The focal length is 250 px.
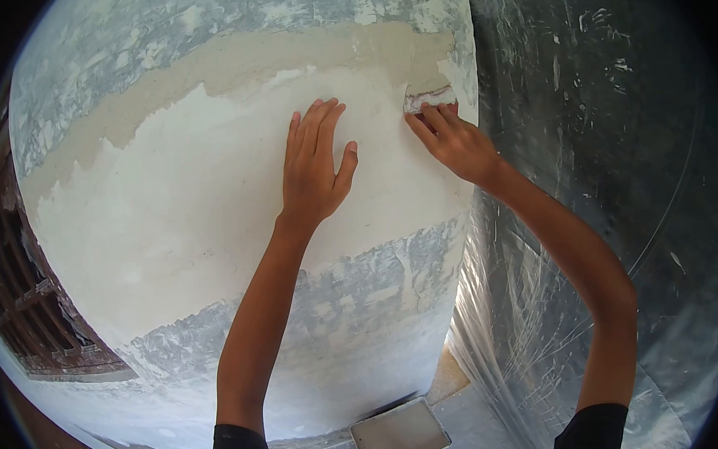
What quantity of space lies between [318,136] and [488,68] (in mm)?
337

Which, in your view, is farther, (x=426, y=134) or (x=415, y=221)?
(x=415, y=221)

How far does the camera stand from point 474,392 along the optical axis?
1.206 m

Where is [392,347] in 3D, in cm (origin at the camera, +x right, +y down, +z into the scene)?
(9.1, 33.3, 62.5)

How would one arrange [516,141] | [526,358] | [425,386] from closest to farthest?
[516,141]
[526,358]
[425,386]

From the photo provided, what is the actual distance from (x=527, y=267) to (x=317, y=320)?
48.0 centimetres

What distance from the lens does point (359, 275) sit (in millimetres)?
462

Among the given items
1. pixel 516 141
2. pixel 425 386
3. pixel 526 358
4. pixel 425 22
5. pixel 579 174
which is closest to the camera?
pixel 579 174

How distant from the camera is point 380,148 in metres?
0.367

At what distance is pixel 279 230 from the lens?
313 millimetres

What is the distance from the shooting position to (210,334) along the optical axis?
0.399 metres

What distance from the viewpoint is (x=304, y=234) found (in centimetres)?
31.2

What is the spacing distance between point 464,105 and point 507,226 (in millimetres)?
290

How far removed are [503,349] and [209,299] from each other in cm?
90.9

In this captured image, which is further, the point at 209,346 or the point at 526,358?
the point at 526,358

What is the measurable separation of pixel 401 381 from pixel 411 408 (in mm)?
240

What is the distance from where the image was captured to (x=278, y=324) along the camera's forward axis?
30.2 centimetres

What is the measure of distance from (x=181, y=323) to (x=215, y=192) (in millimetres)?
275

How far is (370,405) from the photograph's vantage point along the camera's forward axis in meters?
0.818

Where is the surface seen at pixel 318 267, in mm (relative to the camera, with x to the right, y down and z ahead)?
(-69, 73, 424)

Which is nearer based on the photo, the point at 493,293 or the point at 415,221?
the point at 415,221

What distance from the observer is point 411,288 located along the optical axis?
1.748 feet

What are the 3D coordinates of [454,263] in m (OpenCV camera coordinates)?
(0.221, 0.089, 0.550)
